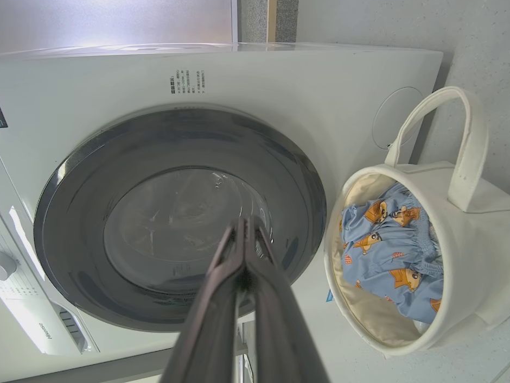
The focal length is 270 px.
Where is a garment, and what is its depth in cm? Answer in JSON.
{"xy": [391, 262], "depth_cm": 40.6}
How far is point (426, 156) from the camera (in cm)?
51.3
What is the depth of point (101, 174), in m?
0.371
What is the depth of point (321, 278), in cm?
64.1
